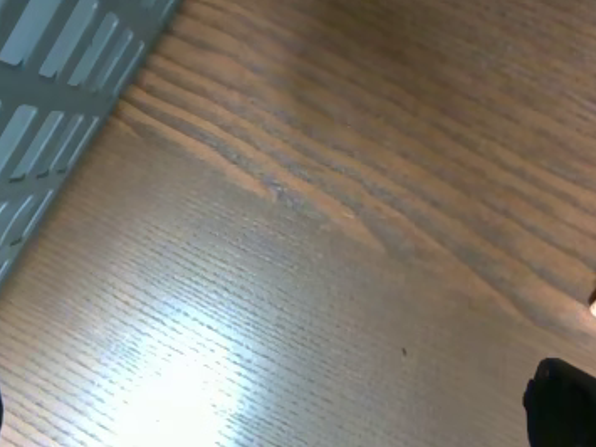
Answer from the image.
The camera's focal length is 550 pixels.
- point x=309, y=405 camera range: 28.1 cm
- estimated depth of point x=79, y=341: 28.1 cm
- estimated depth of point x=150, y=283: 27.8 cm
